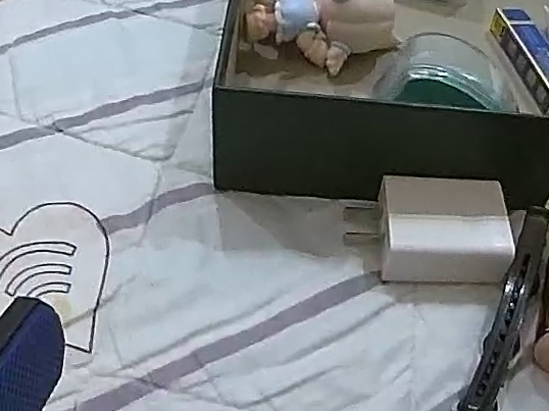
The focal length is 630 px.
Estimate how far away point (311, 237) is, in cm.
24.5
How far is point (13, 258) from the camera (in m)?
0.216
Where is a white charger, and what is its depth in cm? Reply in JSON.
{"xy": [440, 229], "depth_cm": 23.2}
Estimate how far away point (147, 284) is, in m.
0.219
